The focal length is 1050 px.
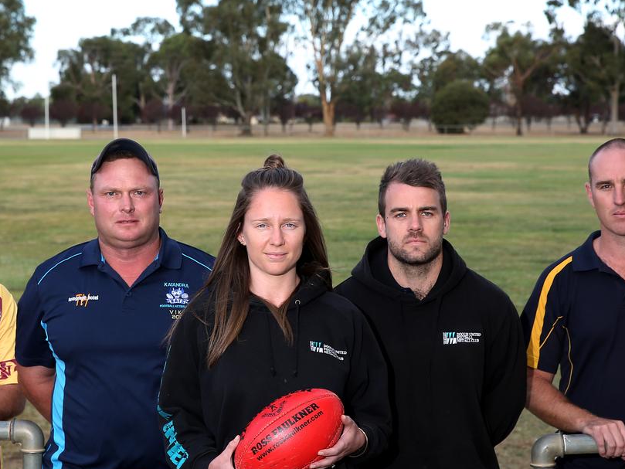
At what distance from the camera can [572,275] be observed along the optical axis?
4.31 m

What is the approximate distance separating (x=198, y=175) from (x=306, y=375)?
33.9 m

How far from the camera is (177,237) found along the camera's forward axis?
62.8 ft

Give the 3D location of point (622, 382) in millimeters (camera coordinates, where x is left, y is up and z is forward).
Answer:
(-1217, -581, 4162)

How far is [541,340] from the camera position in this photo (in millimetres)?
4254

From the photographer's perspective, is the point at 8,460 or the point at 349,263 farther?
the point at 349,263

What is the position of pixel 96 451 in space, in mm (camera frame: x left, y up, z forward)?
(818, -822, 3923)

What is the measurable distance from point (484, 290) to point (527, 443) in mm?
4083

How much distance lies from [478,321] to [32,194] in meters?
26.5

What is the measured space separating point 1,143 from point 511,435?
76.0 m

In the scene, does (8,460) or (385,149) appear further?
(385,149)

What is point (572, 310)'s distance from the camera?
425cm

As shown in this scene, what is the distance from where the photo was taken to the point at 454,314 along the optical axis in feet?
13.0

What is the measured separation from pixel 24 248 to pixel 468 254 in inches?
293

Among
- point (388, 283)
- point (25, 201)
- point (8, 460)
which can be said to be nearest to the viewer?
point (388, 283)

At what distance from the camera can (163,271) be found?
4165 mm

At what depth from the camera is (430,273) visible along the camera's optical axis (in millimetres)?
4016

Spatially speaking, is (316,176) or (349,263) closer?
(349,263)

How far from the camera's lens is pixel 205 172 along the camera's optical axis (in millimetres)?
38311

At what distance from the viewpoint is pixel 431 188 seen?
12.9 feet

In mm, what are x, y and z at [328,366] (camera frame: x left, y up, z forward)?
(-53, -433, 3433)

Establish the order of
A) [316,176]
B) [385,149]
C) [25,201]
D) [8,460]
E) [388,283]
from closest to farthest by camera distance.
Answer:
1. [388,283]
2. [8,460]
3. [25,201]
4. [316,176]
5. [385,149]

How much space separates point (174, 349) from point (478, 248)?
47.3 feet
